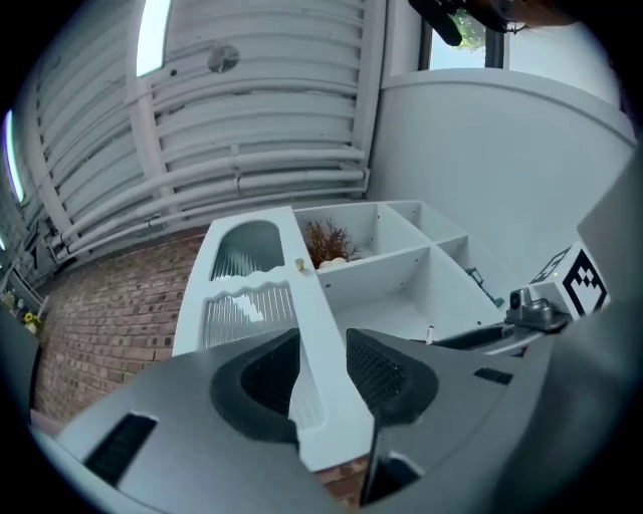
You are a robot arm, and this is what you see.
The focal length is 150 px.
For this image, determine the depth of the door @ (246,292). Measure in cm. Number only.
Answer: 28.4
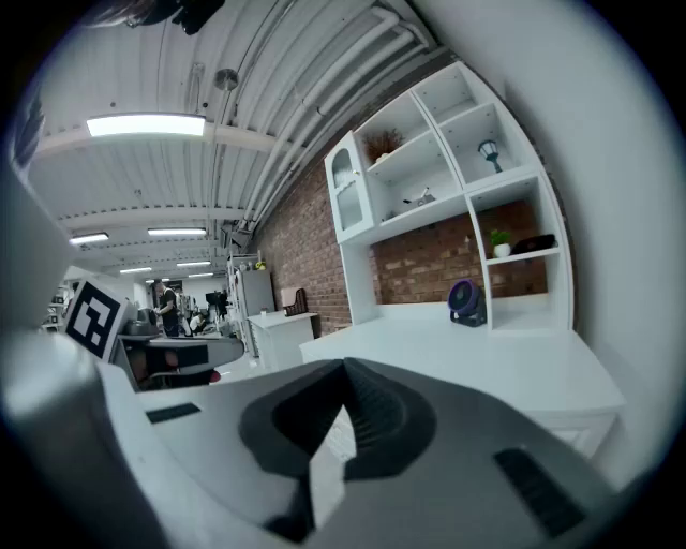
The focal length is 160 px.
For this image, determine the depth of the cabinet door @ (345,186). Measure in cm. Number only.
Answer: 87.8
